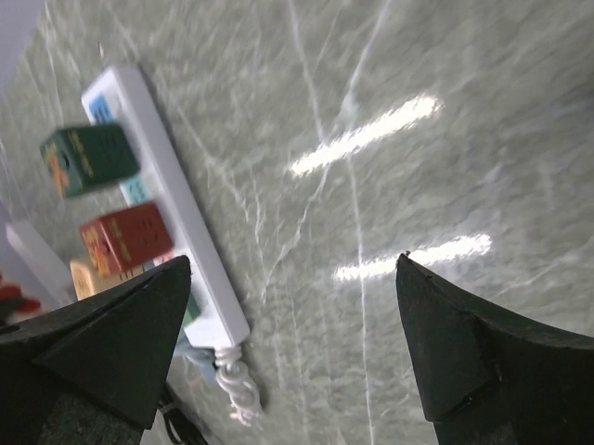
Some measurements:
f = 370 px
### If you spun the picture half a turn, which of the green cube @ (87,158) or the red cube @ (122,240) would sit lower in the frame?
the green cube

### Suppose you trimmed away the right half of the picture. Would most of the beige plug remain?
yes

